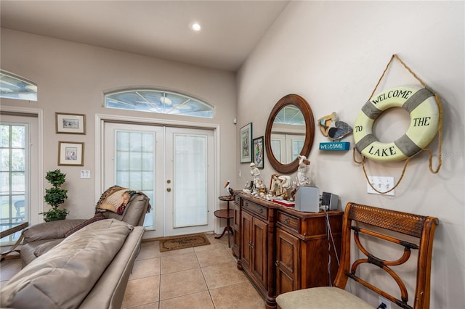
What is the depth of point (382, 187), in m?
1.242
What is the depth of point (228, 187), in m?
3.352
